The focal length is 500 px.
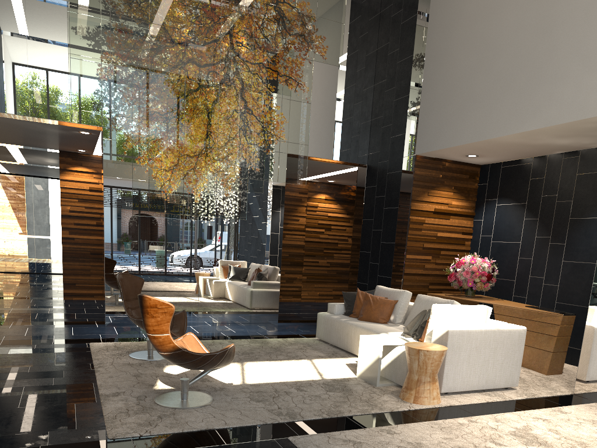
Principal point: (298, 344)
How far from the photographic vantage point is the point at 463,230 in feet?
27.0

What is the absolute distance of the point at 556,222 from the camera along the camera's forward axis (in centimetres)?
690

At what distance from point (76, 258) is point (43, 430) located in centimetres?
727

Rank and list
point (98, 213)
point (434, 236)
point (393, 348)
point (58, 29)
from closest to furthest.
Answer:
point (393, 348), point (58, 29), point (434, 236), point (98, 213)

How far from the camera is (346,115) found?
27.8ft

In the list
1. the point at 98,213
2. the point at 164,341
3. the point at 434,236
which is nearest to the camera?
the point at 164,341

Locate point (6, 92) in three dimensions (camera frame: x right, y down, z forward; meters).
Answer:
(-3.77, -3.26, 6.50)

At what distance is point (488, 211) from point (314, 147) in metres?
3.02

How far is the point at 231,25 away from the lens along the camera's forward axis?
6586mm

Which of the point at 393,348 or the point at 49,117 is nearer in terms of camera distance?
the point at 393,348

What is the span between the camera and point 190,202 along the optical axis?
22.4ft

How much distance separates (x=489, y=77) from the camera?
6249mm

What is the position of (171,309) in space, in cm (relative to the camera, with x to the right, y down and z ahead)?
(-96, -27, 380)

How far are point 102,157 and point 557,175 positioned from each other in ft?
21.0

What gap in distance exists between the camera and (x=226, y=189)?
7000 mm

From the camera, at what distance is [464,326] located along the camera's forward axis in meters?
4.89

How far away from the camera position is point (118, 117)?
6.27 metres

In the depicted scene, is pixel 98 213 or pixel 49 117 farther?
pixel 98 213

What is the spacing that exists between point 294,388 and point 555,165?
5.01 meters

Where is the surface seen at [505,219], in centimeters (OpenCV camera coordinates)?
(317, -193, 770)

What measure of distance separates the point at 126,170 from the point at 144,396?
435 centimetres

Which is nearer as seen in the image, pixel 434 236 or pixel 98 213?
pixel 434 236

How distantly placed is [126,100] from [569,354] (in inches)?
261
